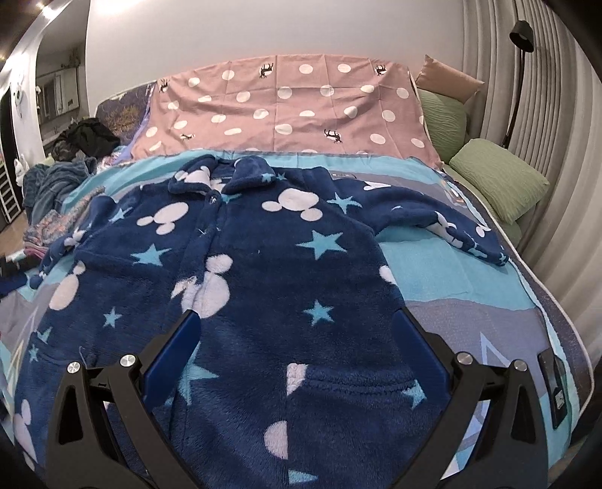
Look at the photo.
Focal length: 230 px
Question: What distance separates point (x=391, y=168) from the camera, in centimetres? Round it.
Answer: 66 cm

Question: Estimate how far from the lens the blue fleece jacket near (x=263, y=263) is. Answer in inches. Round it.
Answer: 9 in

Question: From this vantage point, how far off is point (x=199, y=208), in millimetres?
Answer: 329 mm

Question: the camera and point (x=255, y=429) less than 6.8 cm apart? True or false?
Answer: False

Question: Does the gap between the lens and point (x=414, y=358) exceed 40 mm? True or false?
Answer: True

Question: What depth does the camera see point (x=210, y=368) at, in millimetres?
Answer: 141 mm

